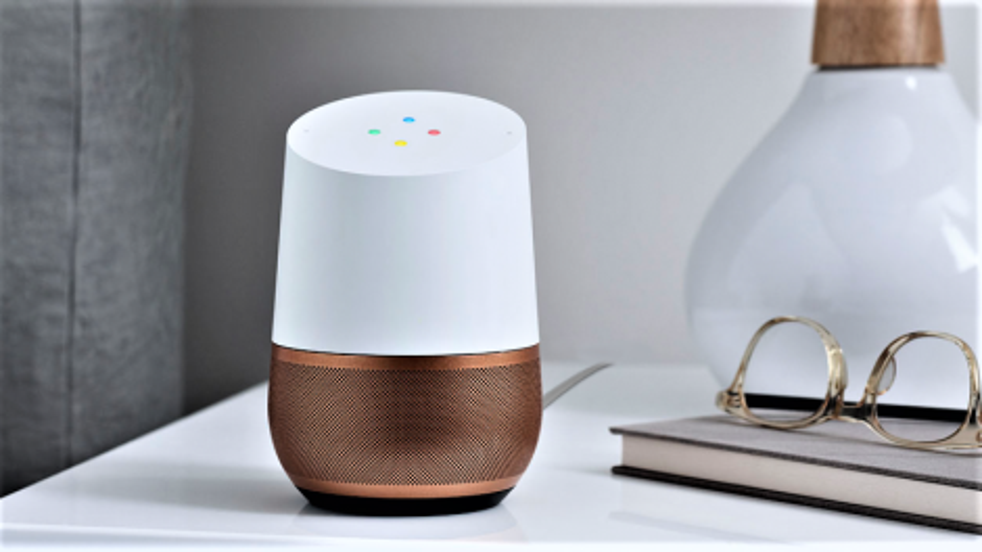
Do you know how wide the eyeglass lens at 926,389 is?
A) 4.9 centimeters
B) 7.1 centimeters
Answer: A
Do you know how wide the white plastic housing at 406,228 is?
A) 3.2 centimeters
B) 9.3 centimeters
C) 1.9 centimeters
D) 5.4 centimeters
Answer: B
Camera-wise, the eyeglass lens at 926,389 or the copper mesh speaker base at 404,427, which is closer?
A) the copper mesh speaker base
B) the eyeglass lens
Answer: A
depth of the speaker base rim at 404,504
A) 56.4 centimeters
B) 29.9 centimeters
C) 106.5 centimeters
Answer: A
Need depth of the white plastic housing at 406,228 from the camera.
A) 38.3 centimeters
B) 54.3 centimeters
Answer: B
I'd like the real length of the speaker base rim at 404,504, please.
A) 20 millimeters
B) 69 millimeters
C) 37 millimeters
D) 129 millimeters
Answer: B
